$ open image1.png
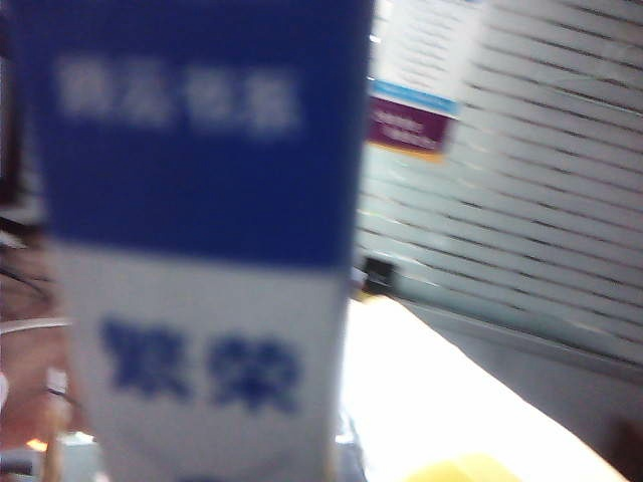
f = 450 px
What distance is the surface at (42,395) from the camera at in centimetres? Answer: 69.3
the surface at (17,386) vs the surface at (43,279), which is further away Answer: surface at (43,279)
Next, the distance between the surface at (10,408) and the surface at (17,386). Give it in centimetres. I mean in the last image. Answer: 5.8
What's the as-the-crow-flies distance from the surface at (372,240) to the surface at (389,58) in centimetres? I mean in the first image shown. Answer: 58.4
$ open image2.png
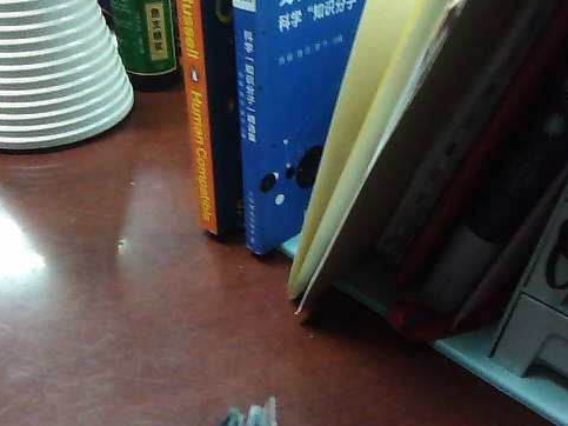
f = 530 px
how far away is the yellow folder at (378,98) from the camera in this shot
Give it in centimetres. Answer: 22.7
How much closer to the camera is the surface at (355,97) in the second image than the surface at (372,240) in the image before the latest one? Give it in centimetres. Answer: 133.5
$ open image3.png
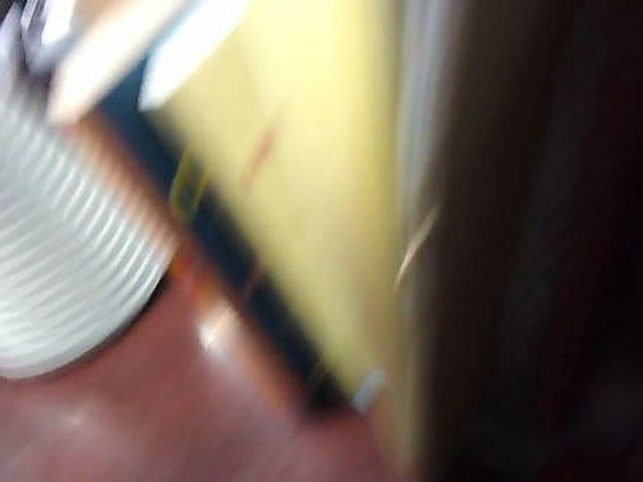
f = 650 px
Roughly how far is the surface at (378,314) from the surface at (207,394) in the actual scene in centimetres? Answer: 25.8
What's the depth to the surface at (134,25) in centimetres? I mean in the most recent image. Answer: 25.5
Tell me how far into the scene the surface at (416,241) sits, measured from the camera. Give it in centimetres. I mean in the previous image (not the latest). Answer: 32.0
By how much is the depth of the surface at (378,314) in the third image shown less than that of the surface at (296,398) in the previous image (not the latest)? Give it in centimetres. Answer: 10.8
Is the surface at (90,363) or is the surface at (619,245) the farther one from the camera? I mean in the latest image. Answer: surface at (90,363)
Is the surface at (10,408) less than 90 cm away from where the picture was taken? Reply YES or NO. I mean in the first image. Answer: YES
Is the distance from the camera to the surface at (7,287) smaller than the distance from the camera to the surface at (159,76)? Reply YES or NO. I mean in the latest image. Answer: NO
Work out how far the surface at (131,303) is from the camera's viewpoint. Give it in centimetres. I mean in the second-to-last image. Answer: 34.3
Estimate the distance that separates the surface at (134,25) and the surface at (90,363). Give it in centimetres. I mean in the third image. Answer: 29.7
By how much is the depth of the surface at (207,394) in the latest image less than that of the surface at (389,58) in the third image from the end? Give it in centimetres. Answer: 98.7
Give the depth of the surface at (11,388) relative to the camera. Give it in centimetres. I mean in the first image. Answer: 68.8
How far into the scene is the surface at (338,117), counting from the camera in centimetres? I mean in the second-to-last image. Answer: 24.8
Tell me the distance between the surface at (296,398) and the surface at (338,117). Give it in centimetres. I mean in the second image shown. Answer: 15.5
